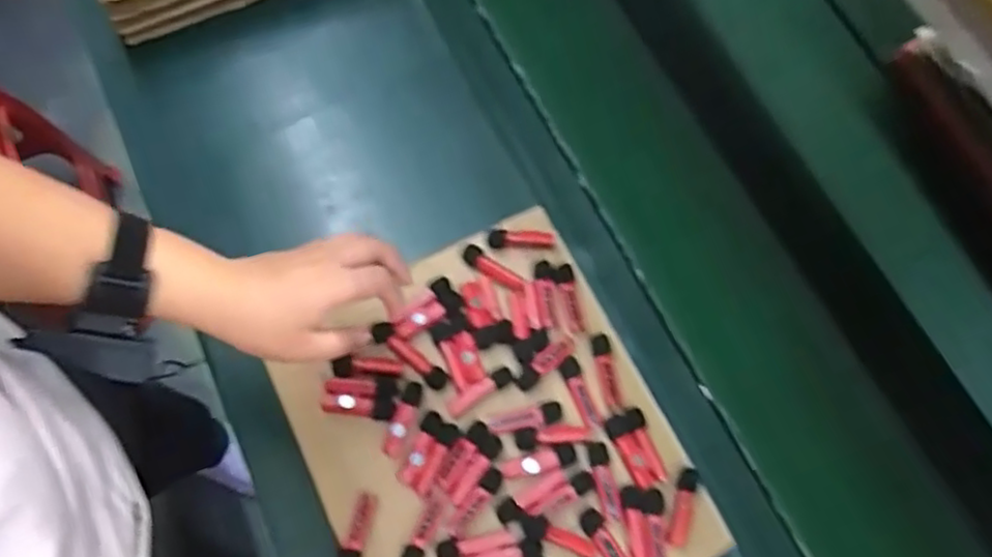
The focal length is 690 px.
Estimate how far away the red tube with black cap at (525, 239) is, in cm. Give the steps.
Opposite edges: (487, 238), (555, 239)
True size ≈ 6.6 cm
Apparent size = sqrt((555 - 487)^2 + (239 - 238)^2) = 68 px
Distance = focal length * true size / apparent size = 690 * 6.6 / 68 = 67.0 cm
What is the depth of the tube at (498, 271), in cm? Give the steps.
Opposite edges: (464, 249), (523, 291)
True size ≈ 6.8 cm
Apparent size = sqrt((523 - 464)^2 + (291 - 249)^2) = 72 px
Distance = focal length * true size / apparent size = 690 * 6.8 / 72 = 65.2 cm
